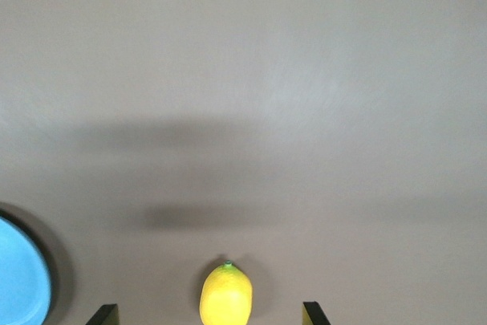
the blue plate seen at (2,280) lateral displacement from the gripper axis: left by 28.8 cm
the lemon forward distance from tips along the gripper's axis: 17.2 cm
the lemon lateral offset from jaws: right by 0.6 cm
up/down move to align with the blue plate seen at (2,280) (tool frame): down by 8.0 cm
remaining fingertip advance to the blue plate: 23.2 cm
